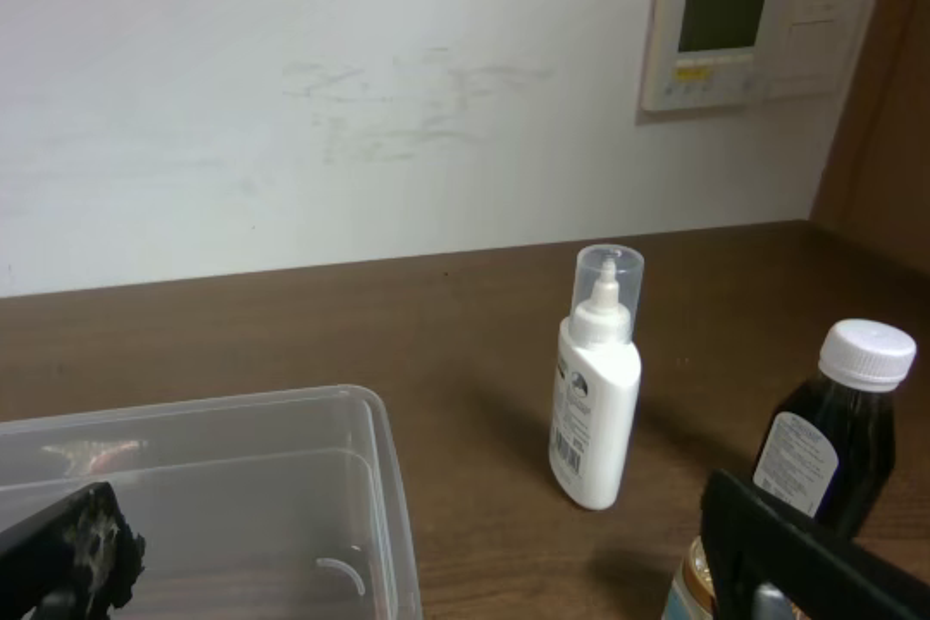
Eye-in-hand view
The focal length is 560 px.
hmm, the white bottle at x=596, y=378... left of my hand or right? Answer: Right
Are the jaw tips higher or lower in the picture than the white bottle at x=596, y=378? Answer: Lower
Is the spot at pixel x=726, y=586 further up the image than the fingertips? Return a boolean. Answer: False
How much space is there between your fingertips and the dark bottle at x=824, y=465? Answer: Around 26.2 cm
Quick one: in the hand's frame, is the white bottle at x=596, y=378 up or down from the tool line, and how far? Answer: 7.1 cm down
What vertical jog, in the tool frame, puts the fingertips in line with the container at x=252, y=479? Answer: 12.0 cm down
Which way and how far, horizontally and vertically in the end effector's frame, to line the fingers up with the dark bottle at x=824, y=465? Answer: 20.2 cm right; 10.2 cm down
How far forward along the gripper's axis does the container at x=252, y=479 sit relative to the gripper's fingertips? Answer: Around 14.2 cm
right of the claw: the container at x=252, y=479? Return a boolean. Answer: False
